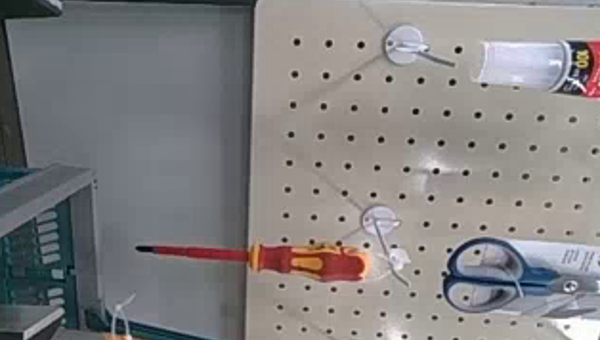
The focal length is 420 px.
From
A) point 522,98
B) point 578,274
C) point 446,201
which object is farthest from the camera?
point 446,201

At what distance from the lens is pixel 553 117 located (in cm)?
40.8

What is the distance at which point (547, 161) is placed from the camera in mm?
423

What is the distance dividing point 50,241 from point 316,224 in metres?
0.250

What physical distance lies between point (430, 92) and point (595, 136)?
0.162 meters

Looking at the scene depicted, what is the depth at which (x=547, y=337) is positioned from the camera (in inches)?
19.50

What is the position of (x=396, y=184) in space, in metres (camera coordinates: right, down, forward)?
(0.095, 0.014, 0.428)

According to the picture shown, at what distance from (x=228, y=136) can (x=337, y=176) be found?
0.400 ft

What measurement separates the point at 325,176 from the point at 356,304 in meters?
0.159

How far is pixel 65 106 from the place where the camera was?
0.425 metres

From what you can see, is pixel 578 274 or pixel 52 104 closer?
pixel 578 274

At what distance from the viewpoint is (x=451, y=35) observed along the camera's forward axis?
0.380 meters

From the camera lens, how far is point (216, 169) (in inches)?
17.69

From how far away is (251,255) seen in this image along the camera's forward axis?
0.351 metres

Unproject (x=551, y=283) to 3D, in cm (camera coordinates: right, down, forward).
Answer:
(20.7, 9.5, 36.4)

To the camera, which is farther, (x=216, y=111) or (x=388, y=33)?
(x=216, y=111)

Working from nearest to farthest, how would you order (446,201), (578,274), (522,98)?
1. (578,274)
2. (522,98)
3. (446,201)

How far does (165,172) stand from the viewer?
45.1 centimetres

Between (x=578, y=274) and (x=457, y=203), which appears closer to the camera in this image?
(x=578, y=274)

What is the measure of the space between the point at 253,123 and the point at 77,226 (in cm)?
18.4

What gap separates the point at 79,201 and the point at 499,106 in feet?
1.231

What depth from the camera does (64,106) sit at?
0.425 m

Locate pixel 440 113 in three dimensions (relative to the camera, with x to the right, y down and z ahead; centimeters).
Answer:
(13.1, -5.3, 40.4)
